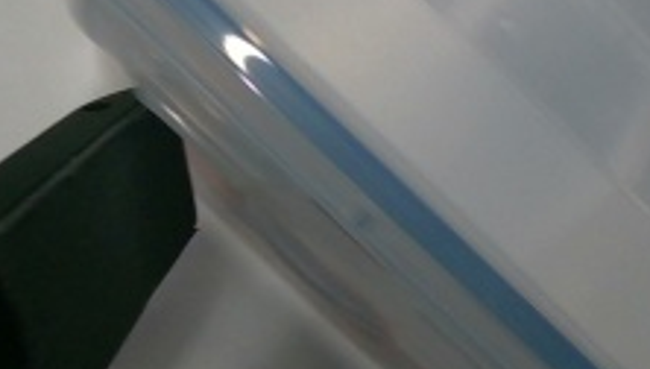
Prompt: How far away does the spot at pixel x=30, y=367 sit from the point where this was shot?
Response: Its depth is about 70 mm.

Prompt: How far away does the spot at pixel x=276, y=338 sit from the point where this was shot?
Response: Its depth is about 133 mm.

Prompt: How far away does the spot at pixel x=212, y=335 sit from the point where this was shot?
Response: Its depth is about 131 mm.

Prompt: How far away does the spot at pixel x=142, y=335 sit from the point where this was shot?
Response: Its depth is about 128 mm.

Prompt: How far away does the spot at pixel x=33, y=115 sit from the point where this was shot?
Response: Its depth is about 134 mm.

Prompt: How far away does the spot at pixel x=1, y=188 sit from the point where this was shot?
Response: Its depth is about 72 mm.

